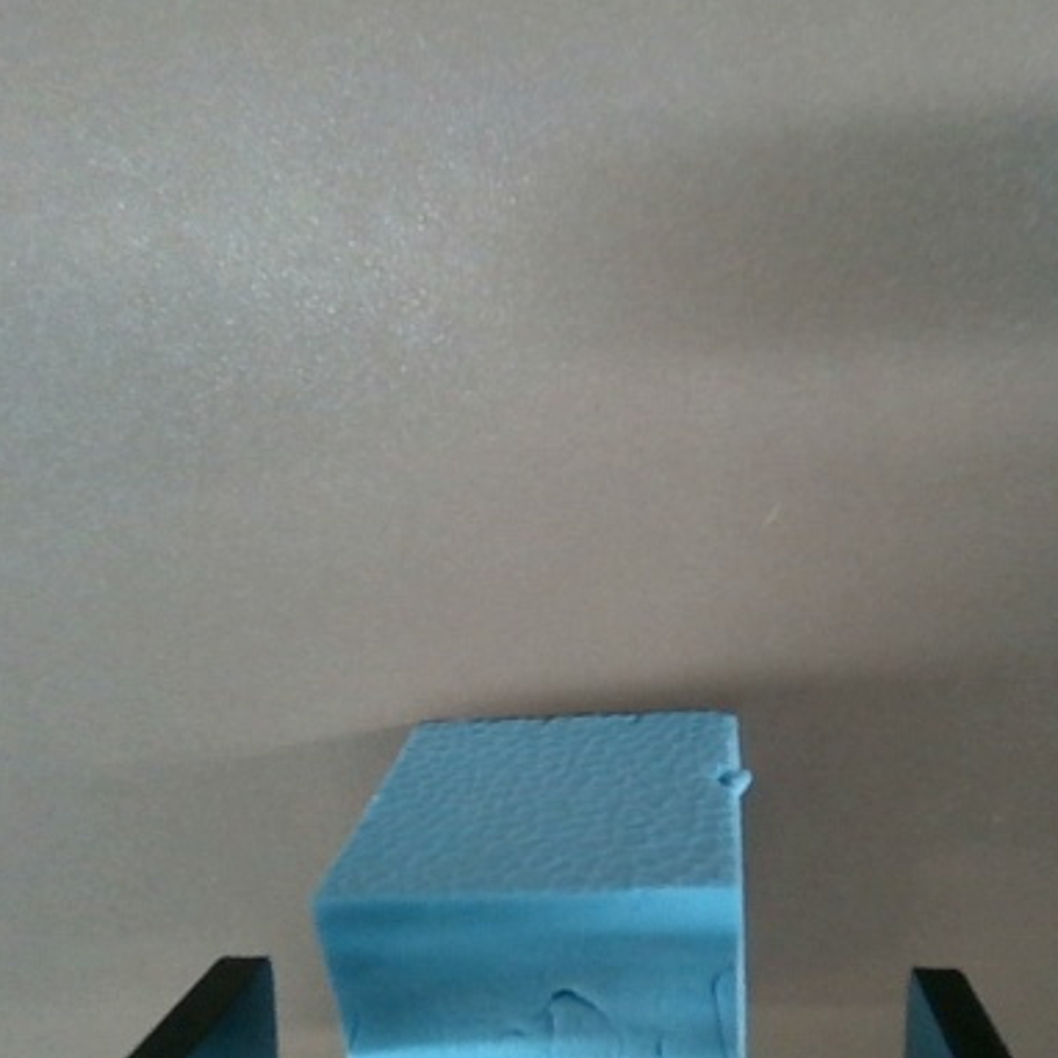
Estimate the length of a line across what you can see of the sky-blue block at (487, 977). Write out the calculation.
Physical size ≈ 5.4 cm
Opposite edges: (334, 980), (744, 972)
Size in pixels = sqrt((744 - 334)^2 + (980 - 972)^2) = 410 px
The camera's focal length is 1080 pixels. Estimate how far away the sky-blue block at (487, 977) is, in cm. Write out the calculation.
Distance from the camera = focal length * physical size / size in pixels = 1080 * 5.4 / 410 = 14.2 cm
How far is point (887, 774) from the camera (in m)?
0.19
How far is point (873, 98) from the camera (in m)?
0.16
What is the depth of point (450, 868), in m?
0.14
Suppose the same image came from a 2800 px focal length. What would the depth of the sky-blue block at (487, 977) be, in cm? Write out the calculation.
Distance from the camera = focal length * physical size / size in pixels = 2800 * 5.4 / 410 = 36.9 cm
